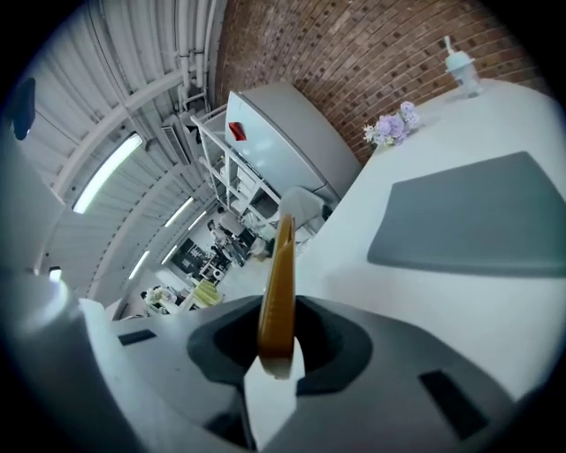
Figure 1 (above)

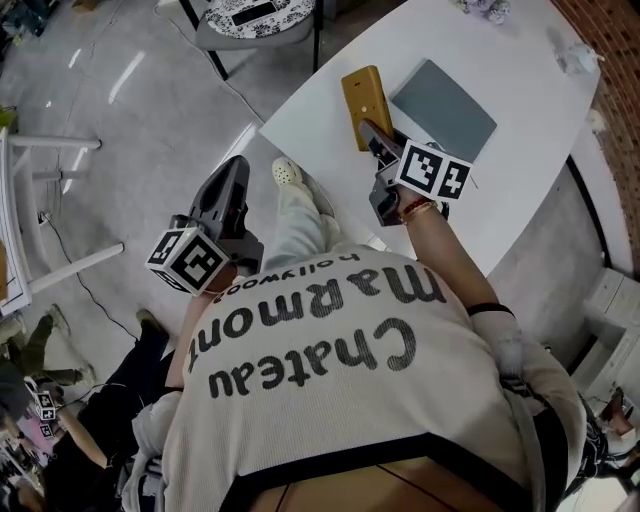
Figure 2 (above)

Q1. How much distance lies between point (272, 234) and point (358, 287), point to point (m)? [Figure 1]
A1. 2.27 m.

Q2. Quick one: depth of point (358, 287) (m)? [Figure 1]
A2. 0.14 m.

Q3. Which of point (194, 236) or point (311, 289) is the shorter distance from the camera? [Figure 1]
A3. Point (311, 289).

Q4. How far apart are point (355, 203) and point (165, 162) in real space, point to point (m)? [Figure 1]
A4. 3.46 m.

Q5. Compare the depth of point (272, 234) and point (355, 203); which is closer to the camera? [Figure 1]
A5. Point (355, 203).

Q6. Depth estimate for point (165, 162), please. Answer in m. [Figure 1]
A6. 2.09 m.

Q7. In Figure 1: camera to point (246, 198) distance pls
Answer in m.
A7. 2.15 m.

